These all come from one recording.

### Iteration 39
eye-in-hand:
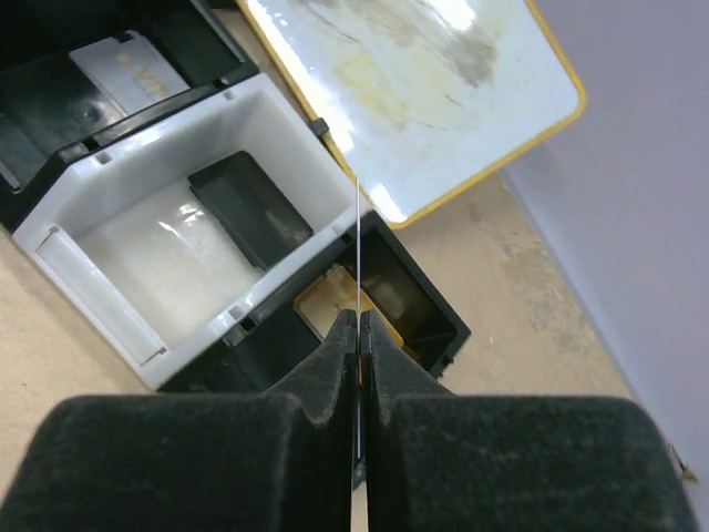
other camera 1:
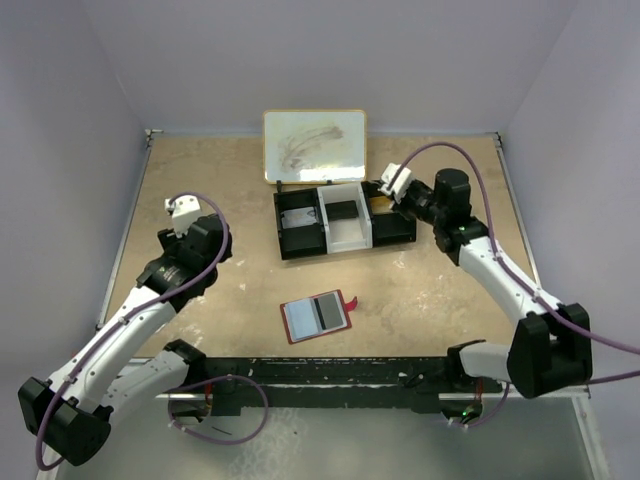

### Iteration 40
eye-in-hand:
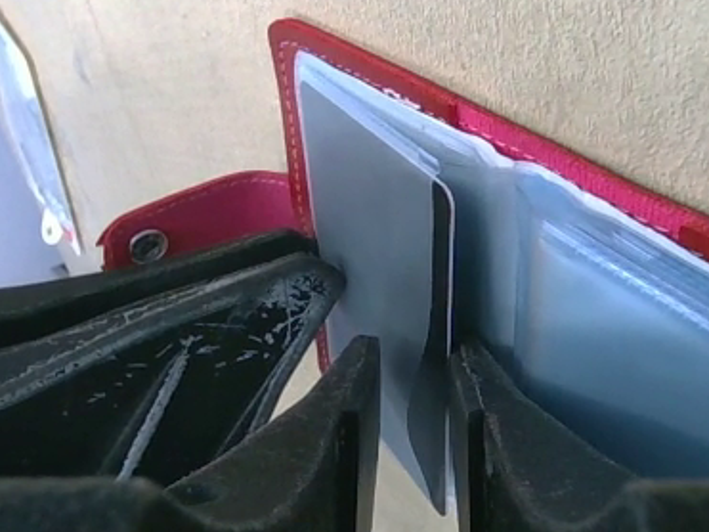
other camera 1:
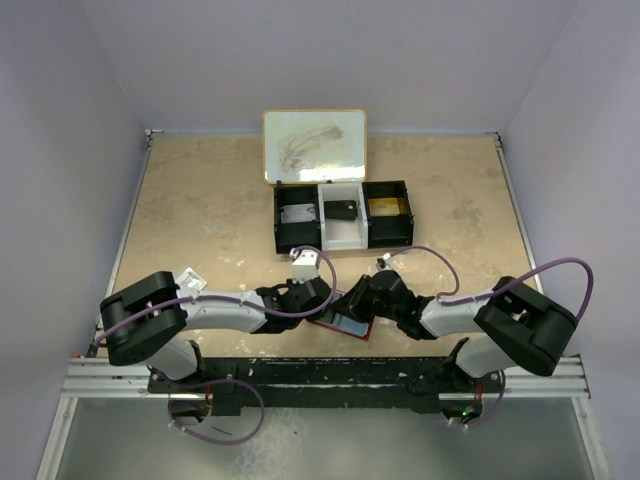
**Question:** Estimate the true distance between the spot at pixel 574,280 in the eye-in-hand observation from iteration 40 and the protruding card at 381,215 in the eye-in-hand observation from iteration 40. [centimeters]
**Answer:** About 4.8 cm.

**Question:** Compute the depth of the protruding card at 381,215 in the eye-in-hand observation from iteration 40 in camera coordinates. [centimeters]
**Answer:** About 14.6 cm.

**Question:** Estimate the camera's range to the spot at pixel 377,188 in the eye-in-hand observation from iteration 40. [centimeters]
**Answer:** About 14.4 cm.

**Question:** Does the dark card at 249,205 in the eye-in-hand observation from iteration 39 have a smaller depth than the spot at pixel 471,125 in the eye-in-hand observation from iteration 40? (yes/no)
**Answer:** No.

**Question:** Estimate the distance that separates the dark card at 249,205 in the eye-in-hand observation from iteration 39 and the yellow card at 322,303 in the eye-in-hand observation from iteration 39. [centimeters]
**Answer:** About 9.7 cm.

